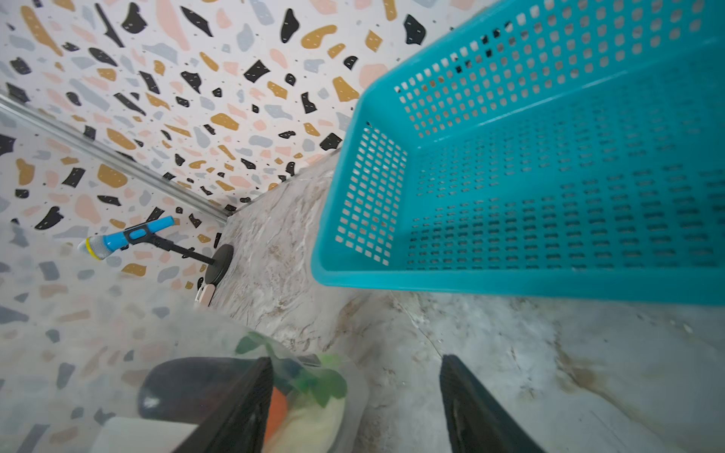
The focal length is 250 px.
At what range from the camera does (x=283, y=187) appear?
66.4 centimetres

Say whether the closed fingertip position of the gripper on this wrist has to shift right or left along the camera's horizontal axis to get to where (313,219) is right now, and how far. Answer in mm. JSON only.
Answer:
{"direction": "left", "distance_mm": 86}

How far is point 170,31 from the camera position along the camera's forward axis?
43.7cm

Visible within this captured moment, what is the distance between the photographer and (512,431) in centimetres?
6.1

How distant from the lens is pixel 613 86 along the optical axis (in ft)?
0.79

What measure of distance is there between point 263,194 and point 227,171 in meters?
0.12

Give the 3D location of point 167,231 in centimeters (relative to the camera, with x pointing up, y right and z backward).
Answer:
(-2.3, -58.0, -77.7)

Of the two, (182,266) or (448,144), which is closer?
(448,144)

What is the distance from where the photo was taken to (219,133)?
612 mm

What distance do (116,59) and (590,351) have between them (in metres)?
0.80

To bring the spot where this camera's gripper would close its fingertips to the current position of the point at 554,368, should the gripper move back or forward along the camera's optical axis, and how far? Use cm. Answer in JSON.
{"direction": "forward", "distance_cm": 9.1}

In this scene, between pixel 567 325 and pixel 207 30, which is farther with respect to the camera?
pixel 207 30

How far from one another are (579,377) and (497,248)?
0.11m

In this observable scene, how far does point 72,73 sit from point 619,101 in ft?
2.93

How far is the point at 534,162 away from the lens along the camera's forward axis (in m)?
0.26

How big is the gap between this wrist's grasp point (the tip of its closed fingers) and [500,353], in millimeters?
175

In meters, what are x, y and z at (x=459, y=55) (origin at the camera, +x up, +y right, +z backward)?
(0.172, 0.112, -0.277)

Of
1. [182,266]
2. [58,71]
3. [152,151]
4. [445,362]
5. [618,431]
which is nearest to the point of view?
[445,362]

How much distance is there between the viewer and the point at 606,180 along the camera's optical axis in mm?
212

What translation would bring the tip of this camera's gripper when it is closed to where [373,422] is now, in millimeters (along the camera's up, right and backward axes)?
(-136, 17, -160)

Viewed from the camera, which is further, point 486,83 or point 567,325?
point 486,83

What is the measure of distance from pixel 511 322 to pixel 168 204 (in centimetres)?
93.4

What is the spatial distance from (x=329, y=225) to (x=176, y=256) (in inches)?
28.96

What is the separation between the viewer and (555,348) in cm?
19.0

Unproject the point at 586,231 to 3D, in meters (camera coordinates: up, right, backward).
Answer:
(-0.006, 0.186, -0.206)

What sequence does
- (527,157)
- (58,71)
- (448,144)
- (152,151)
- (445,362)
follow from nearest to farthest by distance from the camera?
1. (445,362)
2. (527,157)
3. (448,144)
4. (58,71)
5. (152,151)

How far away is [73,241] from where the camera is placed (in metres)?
0.63
